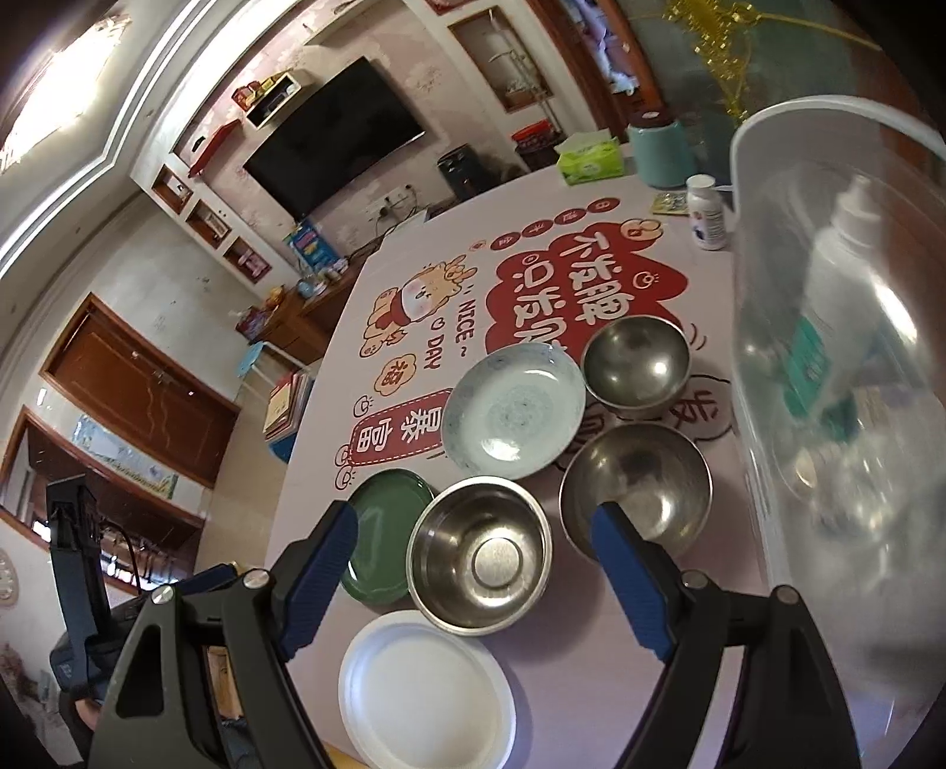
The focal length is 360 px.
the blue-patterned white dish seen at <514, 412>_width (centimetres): 17.2
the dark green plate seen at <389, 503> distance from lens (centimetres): 43.8
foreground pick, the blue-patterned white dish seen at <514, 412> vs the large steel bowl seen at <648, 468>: large steel bowl
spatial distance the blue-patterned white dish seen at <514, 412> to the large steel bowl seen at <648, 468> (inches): 7.4
